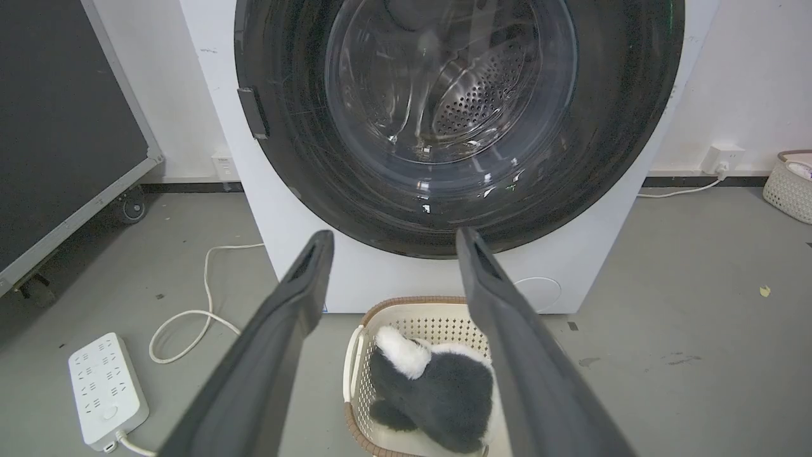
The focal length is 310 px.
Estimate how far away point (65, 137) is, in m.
0.742
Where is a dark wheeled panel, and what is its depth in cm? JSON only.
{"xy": [63, 127], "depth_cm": 73.9}
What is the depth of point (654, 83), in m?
0.321
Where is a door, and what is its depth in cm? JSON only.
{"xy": [285, 96], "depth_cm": 36.9}
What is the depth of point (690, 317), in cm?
65.1
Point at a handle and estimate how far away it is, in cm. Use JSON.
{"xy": [254, 112], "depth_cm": 36.0}
